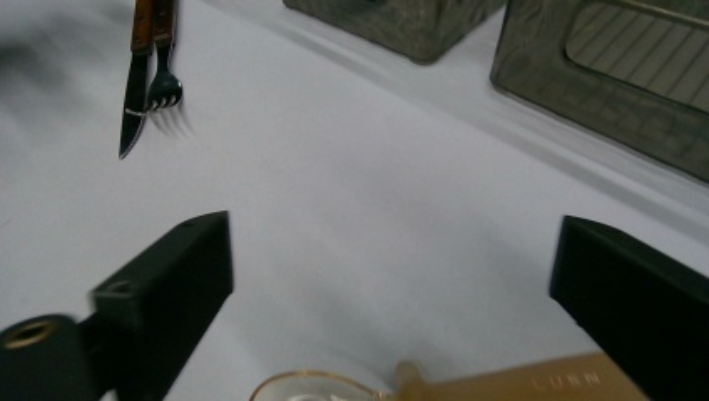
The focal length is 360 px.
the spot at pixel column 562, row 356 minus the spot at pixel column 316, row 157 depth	-6.8 cm
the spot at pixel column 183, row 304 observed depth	6.9 cm
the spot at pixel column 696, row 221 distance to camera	15.2 cm
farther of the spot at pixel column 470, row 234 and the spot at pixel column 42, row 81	the spot at pixel column 42, row 81
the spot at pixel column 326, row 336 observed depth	14.3 cm
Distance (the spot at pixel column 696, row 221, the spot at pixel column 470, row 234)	9.3 cm
